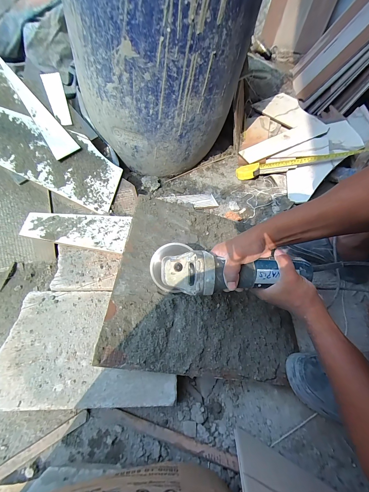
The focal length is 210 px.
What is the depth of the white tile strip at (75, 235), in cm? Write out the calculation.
Edges: (21, 228), (127, 236)
Real size ≈ 26.2 cm
Apparent size = √((127 − 21)² + (236 − 228)²) = 106 px
Distance = focal length × real size / apparent size = 210 × 26.2 / 106 = 51.9 cm
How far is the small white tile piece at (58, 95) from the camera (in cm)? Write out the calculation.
Edges: (49, 73), (66, 126)
Real size ≈ 18.1 cm
Apparent size = √((66 − 49)² + (126 − 73)²) = 56 px
Distance = focal length × real size / apparent size = 210 × 18.1 / 56 = 67.9 cm
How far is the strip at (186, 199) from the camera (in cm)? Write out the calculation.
Edges: (157, 199), (214, 197)
Real size ≈ 18.5 cm
Apparent size = √((214 − 157)² + (199 − 197)²) = 57 px
Distance = focal length × real size / apparent size = 210 × 18.5 / 57 = 68.2 cm
